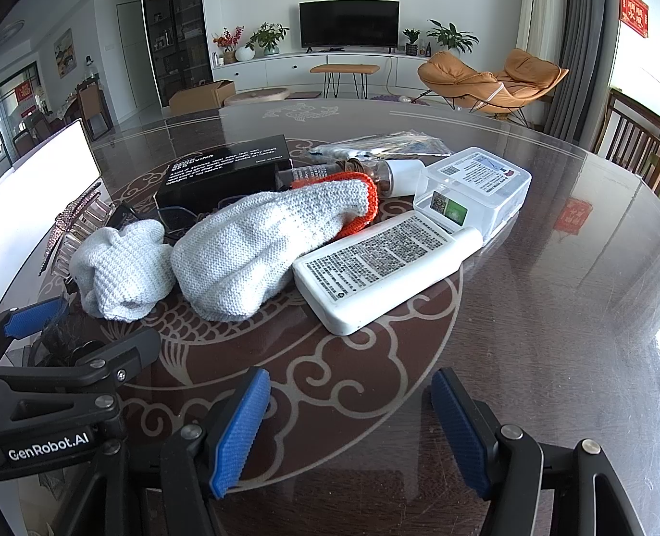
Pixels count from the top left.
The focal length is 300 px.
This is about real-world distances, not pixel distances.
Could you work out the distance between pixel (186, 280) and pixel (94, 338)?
That's roughly 9.9 cm.
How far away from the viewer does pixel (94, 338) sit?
It's roughly 15.7 cm from the lens.
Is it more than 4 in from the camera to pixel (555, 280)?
Yes
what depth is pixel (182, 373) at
Its depth is about 14.2 cm.
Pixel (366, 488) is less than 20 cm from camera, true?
Yes
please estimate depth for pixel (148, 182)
Depth: 32.1 cm.
